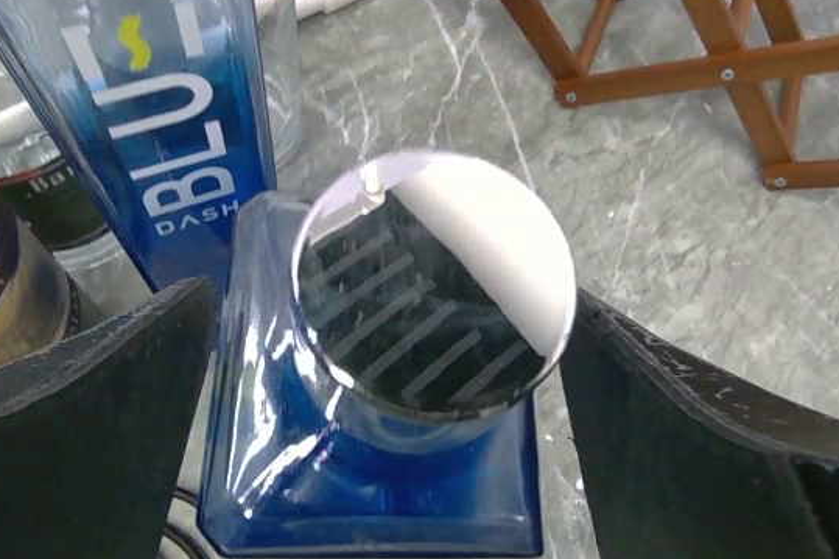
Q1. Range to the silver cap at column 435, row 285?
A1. 8.2 cm

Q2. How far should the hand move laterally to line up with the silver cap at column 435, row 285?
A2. Right 0.9 cm

